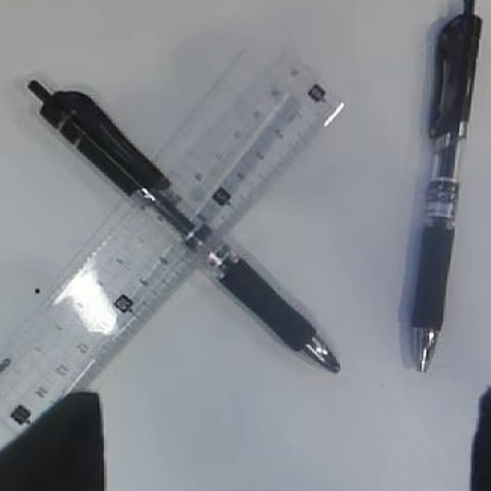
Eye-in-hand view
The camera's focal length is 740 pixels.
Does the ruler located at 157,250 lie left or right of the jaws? left
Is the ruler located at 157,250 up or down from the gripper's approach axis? down
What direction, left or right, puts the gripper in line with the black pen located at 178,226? left
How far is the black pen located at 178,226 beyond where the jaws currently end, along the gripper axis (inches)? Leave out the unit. 5.7
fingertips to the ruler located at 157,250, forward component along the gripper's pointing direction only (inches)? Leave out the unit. 5.5
